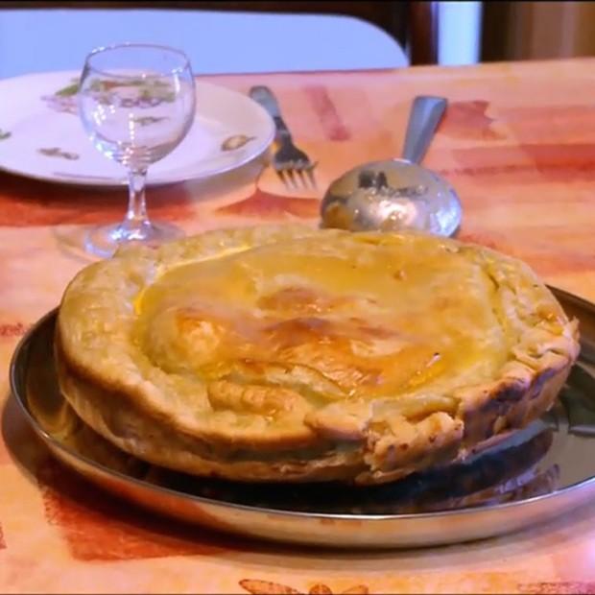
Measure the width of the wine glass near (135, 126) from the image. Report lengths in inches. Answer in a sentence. The width across the wine glass near (135, 126) works out to 2.7in.
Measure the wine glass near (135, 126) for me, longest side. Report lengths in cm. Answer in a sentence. The estimate for the length of the wine glass near (135, 126) is 12.7cm.
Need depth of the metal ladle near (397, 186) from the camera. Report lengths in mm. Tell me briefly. The metal ladle near (397, 186) is at a depth of 1248mm.
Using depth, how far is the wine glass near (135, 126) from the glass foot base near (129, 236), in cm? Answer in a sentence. The estimated distance from the glass foot base near (129, 236) to the wine glass near (135, 126) is 7.2cm.
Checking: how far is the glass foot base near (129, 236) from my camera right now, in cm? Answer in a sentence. The camera is separated from the glass foot base near (129, 236) by 125.5cm.
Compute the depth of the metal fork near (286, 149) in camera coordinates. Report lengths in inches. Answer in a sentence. In this image, the depth of the metal fork near (286, 149) is roughly 55.4in.
